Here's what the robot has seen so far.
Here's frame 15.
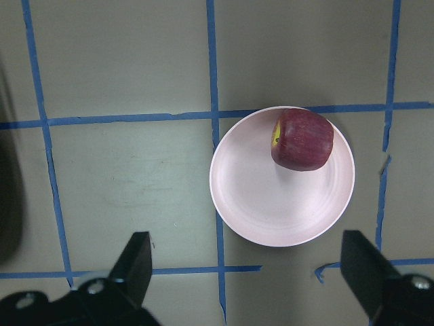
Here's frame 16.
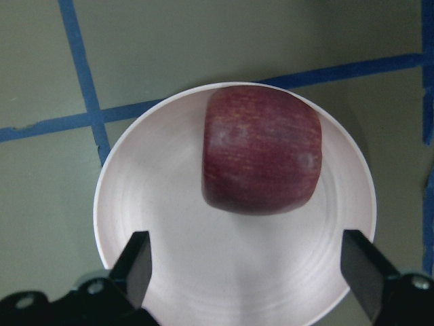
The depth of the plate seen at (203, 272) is 25.9 centimeters.
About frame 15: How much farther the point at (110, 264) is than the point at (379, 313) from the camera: 40.9 centimeters.
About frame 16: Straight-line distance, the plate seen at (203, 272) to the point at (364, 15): 22.3 centimeters.
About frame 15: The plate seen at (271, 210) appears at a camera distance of 46.6 centimeters.
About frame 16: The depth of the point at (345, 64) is 22.0 centimeters.
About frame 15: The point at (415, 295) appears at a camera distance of 9.3 centimeters.
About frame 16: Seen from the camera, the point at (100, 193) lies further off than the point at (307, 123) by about 5.5 centimeters.
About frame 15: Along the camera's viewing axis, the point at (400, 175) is 45.8 centimeters out.
